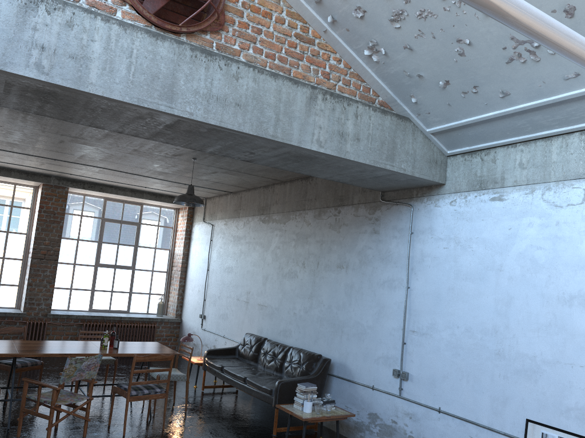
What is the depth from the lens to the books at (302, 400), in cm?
663.7
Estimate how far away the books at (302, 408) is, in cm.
660.8
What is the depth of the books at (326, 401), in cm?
672.0
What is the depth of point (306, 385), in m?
6.650
